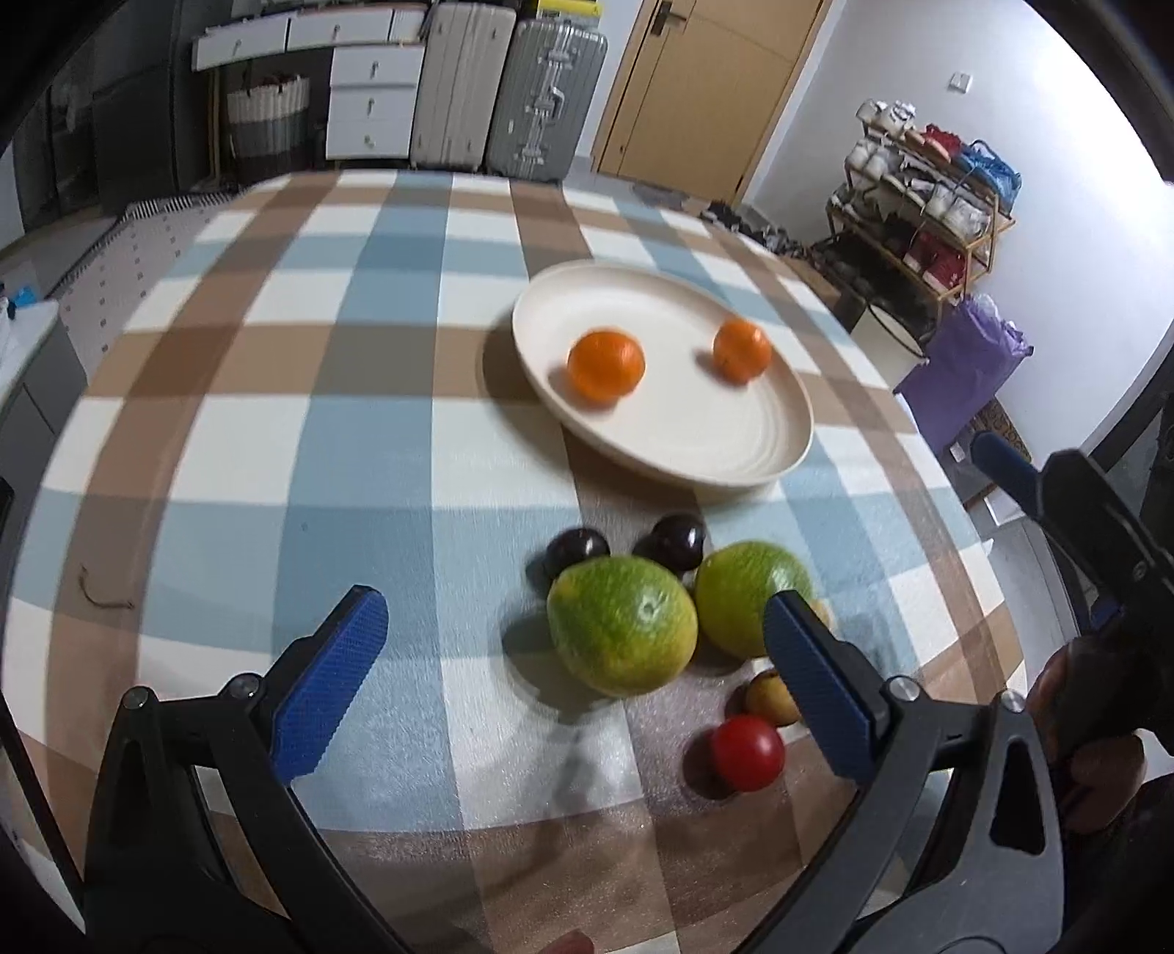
Along the camera's viewing axis, the dark fruit located at (577,544) is 166 millimeters out.
The range from the camera to the small orange mandarin located at (605,362) is 221 millimeters.
The span of the small orange mandarin located at (605,362) from edge to edge is 40 millimeters.
